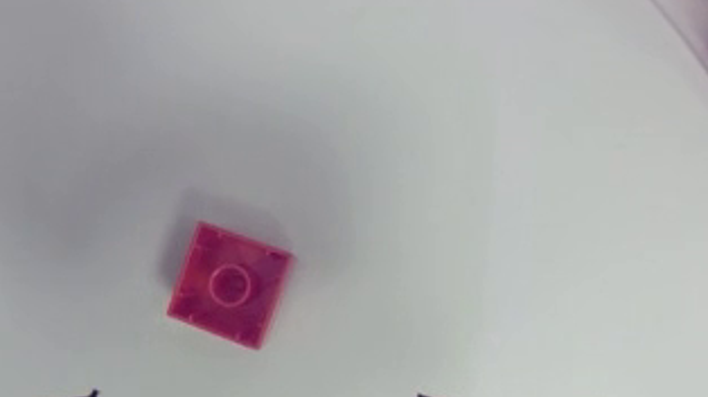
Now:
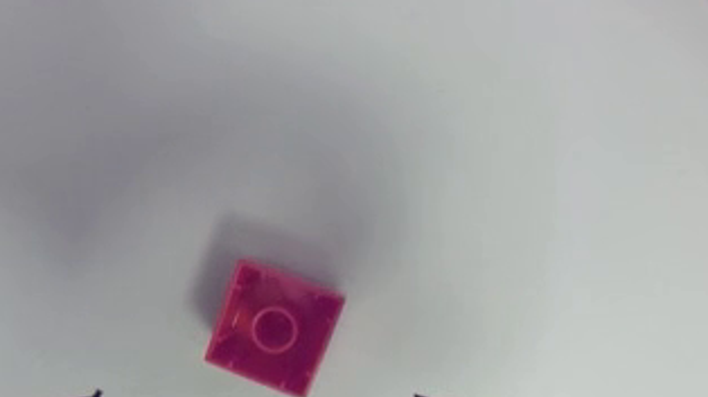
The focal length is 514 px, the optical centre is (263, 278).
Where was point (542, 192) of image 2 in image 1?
[476, 166]
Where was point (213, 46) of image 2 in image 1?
[180, 47]
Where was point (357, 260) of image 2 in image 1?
[308, 236]
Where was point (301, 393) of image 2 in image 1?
[255, 343]
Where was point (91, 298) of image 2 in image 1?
[67, 273]
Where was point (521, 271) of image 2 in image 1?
[460, 238]
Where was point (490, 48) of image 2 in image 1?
[426, 42]
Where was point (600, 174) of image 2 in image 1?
[532, 149]
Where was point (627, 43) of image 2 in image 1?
[557, 33]
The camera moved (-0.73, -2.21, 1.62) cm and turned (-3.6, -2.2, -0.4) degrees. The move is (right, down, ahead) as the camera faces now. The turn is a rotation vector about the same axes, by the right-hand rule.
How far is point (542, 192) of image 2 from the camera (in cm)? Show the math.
Match in image 1: (476, 166)
Lens distortion: too large to triangulate
Estimated depth ≈ 14.7 cm
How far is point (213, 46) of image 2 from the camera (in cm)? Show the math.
Match in image 1: (180, 47)
Lens distortion: too large to triangulate
Estimated depth ≈ 16.4 cm
